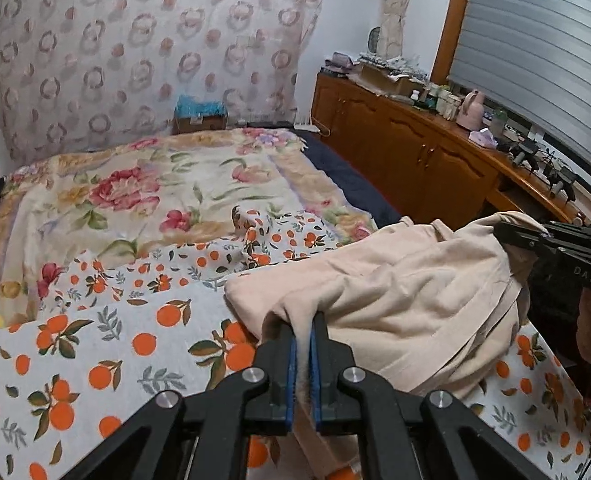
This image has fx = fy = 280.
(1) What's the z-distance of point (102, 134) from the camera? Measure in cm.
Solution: 141.8 cm
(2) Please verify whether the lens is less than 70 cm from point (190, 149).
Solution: nope
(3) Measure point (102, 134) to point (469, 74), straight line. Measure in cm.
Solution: 239.4 cm
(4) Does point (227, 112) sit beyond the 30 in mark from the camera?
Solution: yep
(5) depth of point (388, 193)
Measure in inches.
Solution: 62.7 in
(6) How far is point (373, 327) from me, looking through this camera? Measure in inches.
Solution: 5.4 in
